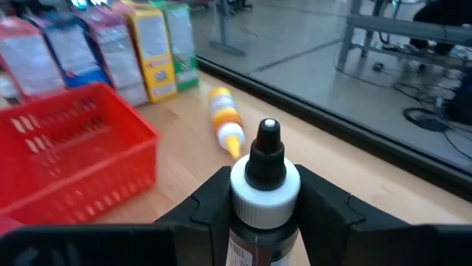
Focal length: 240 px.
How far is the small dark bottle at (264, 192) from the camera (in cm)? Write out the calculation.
True size ≈ 2.3 cm
Opposite edges: (232, 191), (297, 194)
Size in pixels = sqrt((297 - 232)^2 + (194 - 191)^2) = 65 px
Depth = focal length * true size / size in pixels = 240 * 2.3 / 65 = 8.5 cm
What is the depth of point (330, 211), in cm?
6.7
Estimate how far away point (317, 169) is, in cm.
24.2
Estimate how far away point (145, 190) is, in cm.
22.4
